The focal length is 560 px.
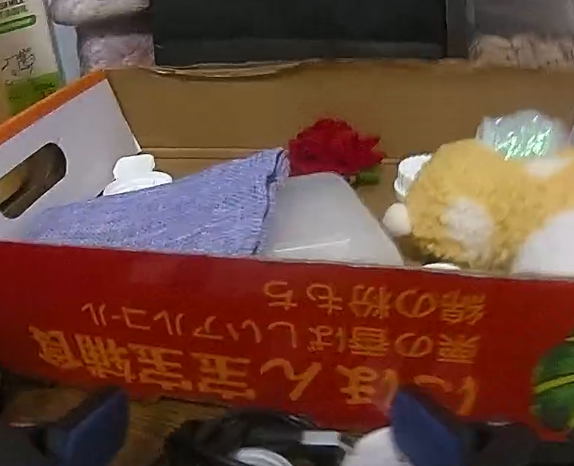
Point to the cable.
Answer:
(241, 450)

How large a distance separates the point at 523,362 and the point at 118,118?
12.51 inches

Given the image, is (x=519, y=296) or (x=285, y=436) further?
(x=285, y=436)

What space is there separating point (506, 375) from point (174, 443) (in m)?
0.100

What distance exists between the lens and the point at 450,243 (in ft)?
0.720

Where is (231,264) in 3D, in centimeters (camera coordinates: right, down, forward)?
(-1.5, 0.8, 14.9)

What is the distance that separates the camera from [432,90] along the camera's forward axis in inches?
12.82

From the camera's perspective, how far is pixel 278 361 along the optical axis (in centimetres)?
16.5

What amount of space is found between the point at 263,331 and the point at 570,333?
0.086 metres

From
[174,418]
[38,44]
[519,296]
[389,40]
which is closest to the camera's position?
[519,296]

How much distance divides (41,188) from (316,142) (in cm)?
16.1

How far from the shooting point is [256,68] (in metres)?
0.353

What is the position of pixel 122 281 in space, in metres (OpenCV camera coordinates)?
(-0.048, 0.014, 0.160)

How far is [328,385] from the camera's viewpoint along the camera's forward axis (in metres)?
0.167

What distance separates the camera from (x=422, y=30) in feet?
1.327

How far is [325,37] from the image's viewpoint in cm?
43.4

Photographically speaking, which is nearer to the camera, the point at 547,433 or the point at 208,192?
the point at 547,433

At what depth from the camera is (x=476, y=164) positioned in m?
0.232
